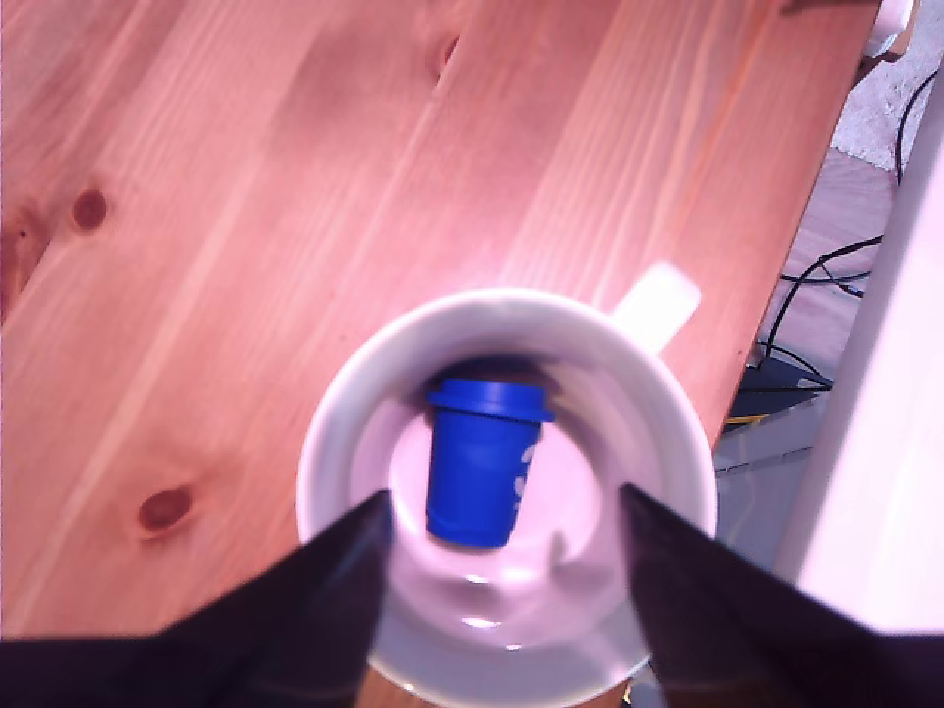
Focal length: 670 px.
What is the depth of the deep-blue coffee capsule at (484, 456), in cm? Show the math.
Actual size ≈ 4.6 cm
Opposite edges: (477, 549), (491, 381)
Size in the image = √((491 − 477)² + (549 − 381)²) = 169 px
Distance = focal length × actual size / size in the image = 670 × 4.6 / 169 = 18.2 cm
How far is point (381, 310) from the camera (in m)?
0.221
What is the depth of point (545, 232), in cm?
22.7
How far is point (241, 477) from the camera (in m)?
0.212
